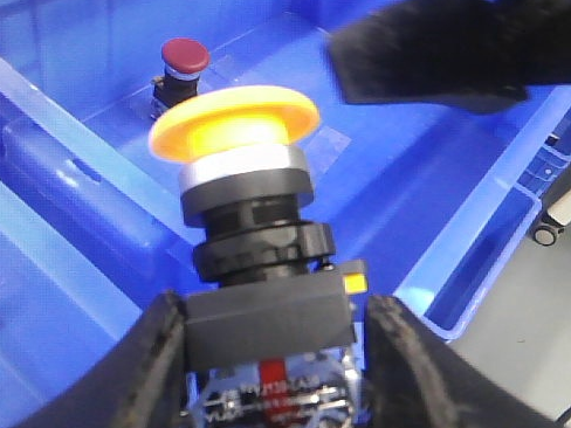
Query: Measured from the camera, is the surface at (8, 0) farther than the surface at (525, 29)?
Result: Yes.
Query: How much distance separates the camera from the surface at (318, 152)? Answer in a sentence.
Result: The surface at (318, 152) lies at roughly 53.7 centimetres from the camera.
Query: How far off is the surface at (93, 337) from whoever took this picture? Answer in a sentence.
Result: In this image, the depth of the surface at (93, 337) is roughly 22.8 centimetres.
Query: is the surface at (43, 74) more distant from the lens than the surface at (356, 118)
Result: No.
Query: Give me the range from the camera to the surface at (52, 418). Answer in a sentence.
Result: Along the camera's viewing axis, the surface at (52, 418) is 7.1 centimetres out.
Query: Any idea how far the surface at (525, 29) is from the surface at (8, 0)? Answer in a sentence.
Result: The surface at (525, 29) and the surface at (8, 0) sit about 30.9 centimetres from each other.
